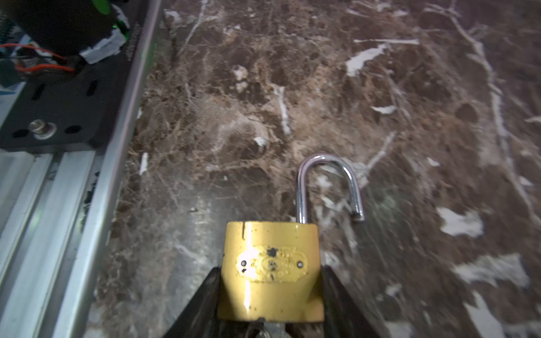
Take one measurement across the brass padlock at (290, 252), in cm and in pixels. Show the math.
Physical size ≈ 8.1 cm
Opposite edges: (282, 321), (303, 161)
Apparent size = sqrt((303 - 282)^2 + (321 - 161)^2) = 161 px
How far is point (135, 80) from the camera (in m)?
0.157
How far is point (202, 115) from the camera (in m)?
0.143
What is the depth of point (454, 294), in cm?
9.5
